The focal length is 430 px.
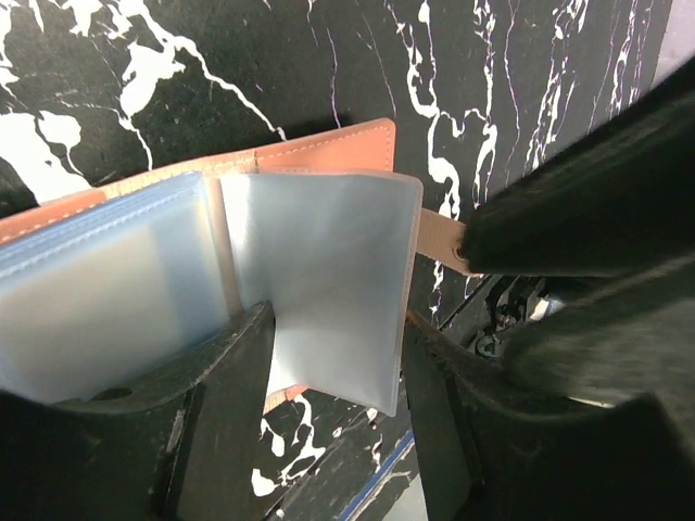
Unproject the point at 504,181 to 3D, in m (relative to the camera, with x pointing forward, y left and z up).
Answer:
(0.265, -0.103, 0.051)

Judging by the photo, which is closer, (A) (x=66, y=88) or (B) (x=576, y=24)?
(A) (x=66, y=88)

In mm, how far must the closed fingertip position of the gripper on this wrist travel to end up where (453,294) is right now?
139

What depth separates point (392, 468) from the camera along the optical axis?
287 millimetres

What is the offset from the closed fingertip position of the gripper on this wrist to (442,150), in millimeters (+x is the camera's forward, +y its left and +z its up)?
(54, -51, 73)

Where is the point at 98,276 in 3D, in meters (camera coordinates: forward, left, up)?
(0.099, 0.056, -0.003)

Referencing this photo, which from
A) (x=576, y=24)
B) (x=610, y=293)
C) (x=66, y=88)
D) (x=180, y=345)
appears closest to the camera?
(x=610, y=293)

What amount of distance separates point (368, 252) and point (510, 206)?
4.1 centimetres

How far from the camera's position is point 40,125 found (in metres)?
0.090

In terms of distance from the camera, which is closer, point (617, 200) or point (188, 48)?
point (617, 200)

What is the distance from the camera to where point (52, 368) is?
9.6cm

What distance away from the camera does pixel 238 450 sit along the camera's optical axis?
0.339 ft

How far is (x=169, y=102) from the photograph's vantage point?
0.107 meters

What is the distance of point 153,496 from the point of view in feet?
0.207

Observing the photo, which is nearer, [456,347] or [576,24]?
[456,347]

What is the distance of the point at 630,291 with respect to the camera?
6.1 cm

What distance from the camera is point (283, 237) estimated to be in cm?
12.6

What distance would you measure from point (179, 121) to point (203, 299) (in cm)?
5.0

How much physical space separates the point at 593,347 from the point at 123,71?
0.362ft

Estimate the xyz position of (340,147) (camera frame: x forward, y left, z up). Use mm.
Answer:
(146, 0, 40)

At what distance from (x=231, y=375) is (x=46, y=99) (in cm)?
7.1

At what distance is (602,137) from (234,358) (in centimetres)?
9.0

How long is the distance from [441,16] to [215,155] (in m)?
0.114

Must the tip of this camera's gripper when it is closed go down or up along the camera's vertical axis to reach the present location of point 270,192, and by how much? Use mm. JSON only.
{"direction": "up", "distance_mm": 39}

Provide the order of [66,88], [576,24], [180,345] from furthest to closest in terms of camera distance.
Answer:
[576,24] → [180,345] → [66,88]

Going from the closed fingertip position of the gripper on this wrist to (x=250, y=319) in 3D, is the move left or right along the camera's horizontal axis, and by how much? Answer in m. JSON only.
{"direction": "left", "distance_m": 0.025}

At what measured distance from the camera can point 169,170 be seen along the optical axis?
113mm
